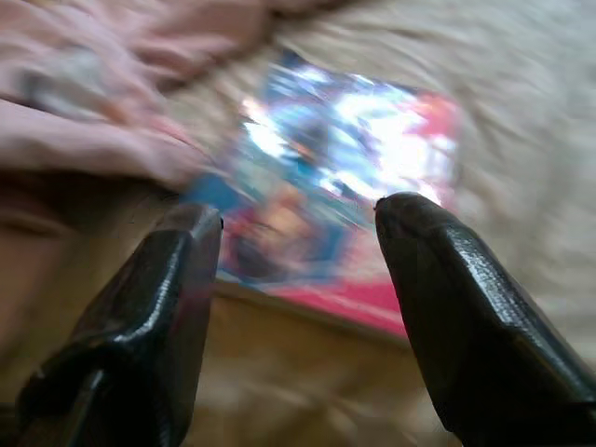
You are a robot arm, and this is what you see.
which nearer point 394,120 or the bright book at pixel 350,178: The bright book at pixel 350,178
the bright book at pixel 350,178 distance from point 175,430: 18.9 cm
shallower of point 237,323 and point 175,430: Point 175,430
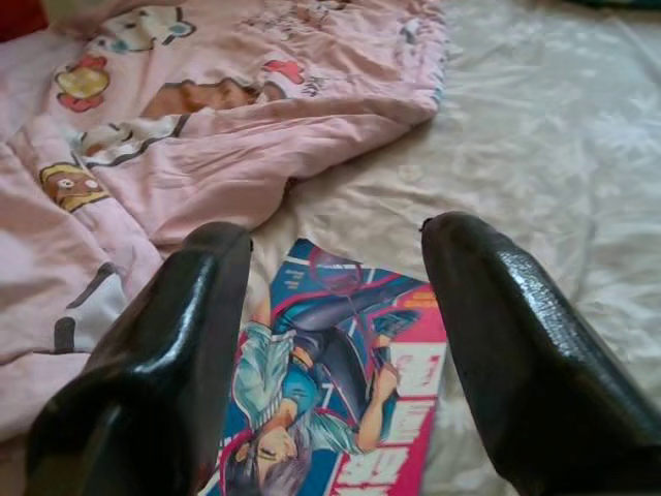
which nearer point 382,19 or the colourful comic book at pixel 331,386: The colourful comic book at pixel 331,386
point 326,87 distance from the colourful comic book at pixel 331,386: 41.7 cm
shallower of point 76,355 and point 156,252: Point 76,355
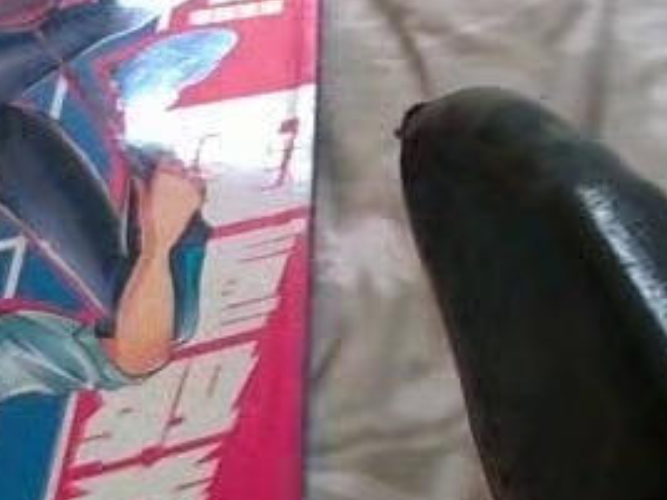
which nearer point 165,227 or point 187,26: Point 165,227
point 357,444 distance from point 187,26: 13.1 cm
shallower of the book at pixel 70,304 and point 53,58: The book at pixel 70,304
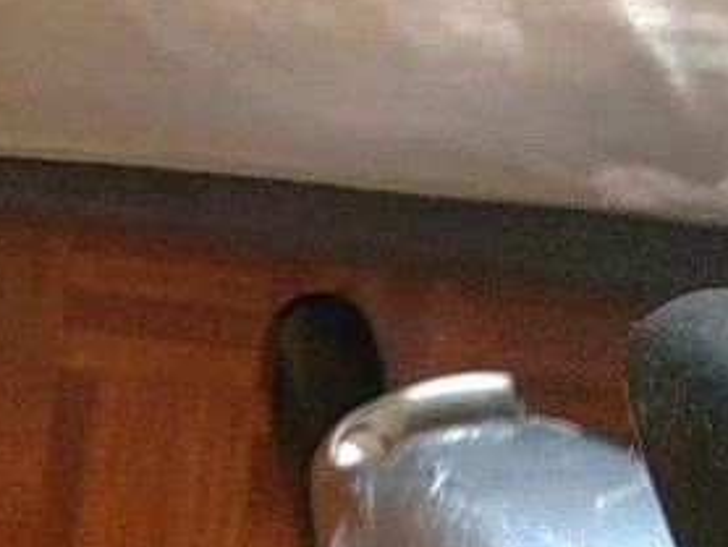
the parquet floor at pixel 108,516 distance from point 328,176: 41.0 cm
